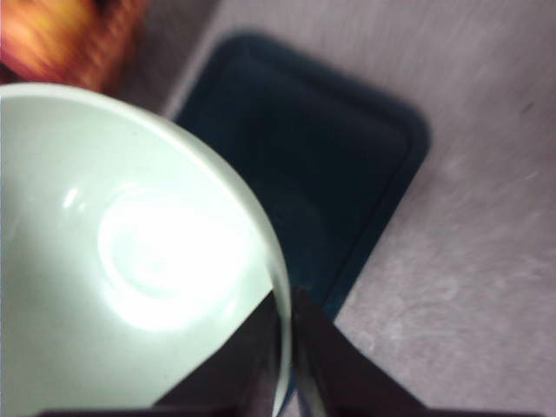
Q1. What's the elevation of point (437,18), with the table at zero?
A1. Its height is 0cm.

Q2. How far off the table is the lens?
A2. The camera is at 26cm.

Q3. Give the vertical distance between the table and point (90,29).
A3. It's 4cm up.

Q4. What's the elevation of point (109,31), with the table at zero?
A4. Its height is 3cm.

